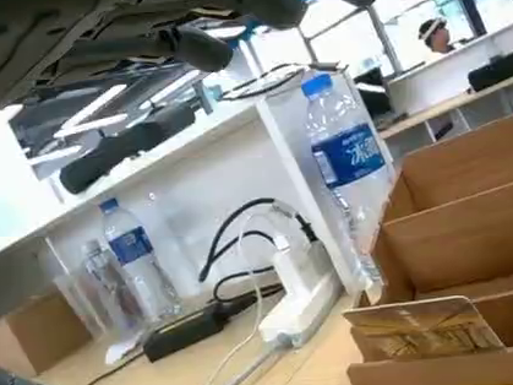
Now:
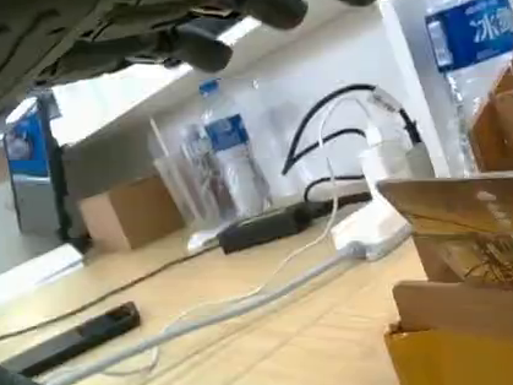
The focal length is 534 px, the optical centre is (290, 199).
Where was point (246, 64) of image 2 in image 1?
[142, 178]
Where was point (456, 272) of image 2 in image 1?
[387, 354]
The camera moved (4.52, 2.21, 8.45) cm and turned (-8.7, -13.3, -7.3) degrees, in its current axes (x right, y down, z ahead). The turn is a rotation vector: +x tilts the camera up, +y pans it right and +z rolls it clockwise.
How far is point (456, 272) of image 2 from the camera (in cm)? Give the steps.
In image 1: (387, 354)
Lens distortion: small
With the camera's turn undone = (387, 354) rotated by (8.7, 13.3, 7.3) degrees = (500, 296)
Disparity in x = 500 - 456 = 44 px
Pixels from centre = 500 - 290 = 210 px
Depth = (focal length * move right - pixels from centre * move ahead) / disparity = (534 * 4.52 - 210 * 8.45) / 44 = (2413.68 - 1774.5) / 44 = 639.18 / 44 = 14.5 cm
